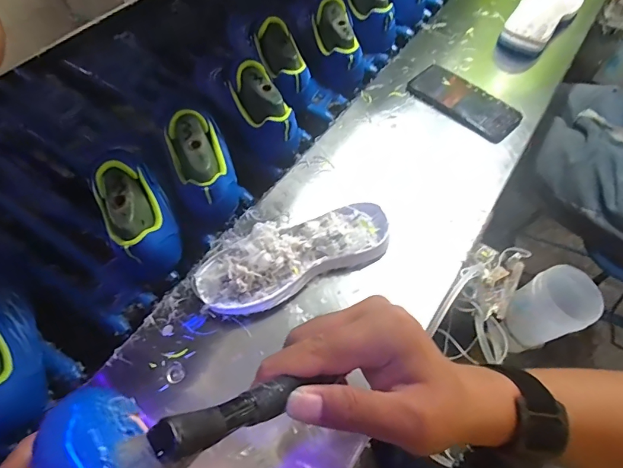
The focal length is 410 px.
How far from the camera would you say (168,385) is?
0.385m

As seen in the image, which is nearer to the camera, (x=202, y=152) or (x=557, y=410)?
(x=557, y=410)

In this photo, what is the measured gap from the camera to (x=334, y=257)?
0.436m

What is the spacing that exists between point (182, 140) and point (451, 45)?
19.17 inches

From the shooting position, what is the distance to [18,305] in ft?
1.380

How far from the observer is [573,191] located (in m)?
0.703

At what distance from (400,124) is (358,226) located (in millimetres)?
204

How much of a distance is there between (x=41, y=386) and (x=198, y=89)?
431 mm

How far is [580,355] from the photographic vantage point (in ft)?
3.742

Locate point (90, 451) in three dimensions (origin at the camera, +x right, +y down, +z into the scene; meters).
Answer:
(-0.081, 0.080, 0.149)

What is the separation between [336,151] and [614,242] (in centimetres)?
49.8

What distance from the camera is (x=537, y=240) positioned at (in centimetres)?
124.7

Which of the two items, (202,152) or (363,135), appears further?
(363,135)

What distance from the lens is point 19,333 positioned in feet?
1.308

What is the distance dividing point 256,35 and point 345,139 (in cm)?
21.6

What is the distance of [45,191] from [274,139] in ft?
1.042

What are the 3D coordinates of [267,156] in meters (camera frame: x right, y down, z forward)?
(-0.062, -0.109, 0.574)

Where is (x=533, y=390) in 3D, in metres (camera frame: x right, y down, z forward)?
(0.145, 0.102, 0.268)

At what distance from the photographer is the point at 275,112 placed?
1.720 ft

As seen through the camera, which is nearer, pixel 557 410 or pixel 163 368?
pixel 557 410

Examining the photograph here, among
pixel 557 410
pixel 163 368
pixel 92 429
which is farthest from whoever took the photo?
pixel 163 368

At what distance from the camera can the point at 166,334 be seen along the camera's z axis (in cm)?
41.0

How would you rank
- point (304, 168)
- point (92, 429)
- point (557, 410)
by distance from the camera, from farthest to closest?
point (304, 168), point (557, 410), point (92, 429)
